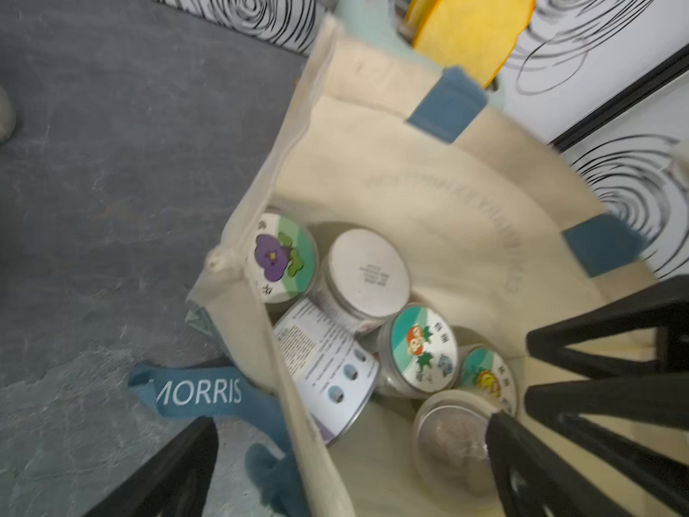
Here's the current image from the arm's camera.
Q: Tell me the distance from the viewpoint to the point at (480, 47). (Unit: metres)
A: approximately 0.308 metres
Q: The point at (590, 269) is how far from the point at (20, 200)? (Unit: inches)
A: approximately 19.1 inches
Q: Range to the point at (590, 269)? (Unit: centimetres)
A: approximately 22.3 centimetres
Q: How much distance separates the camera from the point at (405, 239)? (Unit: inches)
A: approximately 11.0 inches
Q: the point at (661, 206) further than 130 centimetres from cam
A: nope
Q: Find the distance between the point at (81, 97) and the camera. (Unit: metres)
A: approximately 0.310 metres
